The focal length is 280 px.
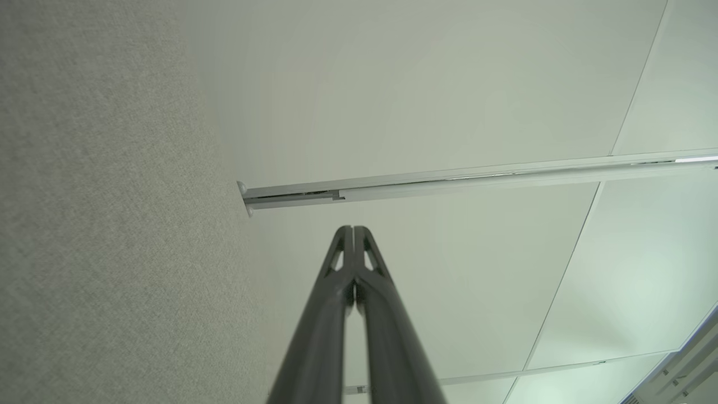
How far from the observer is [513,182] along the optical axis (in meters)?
0.750

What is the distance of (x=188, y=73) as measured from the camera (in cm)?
29.1

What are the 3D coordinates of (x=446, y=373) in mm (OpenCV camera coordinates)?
(401, 733, 1249)

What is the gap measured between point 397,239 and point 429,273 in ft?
0.614

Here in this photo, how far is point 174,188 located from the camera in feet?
0.765

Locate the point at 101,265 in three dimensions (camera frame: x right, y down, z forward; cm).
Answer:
(-15.1, 3.0, 15.6)

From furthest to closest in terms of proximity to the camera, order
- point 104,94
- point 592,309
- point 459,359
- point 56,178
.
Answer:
point 459,359 > point 592,309 > point 104,94 > point 56,178

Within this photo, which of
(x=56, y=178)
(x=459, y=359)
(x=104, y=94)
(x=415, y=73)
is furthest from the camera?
(x=459, y=359)

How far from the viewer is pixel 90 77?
16.2 cm

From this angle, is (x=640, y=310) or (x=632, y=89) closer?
(x=632, y=89)

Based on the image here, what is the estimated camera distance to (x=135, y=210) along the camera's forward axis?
18.7 cm

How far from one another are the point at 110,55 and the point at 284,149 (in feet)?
1.679

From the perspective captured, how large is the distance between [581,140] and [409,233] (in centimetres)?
53.4

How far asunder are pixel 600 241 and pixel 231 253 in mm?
1072

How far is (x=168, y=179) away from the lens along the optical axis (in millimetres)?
227

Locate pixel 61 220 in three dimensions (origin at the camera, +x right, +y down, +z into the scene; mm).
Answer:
(-155, 3, 135)

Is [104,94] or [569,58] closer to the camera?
[104,94]

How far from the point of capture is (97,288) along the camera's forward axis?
151 millimetres

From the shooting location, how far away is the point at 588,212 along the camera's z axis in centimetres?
83.4

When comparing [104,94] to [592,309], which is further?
[592,309]

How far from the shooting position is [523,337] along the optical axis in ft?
3.810

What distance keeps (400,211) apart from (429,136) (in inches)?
8.94

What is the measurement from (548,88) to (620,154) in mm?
314
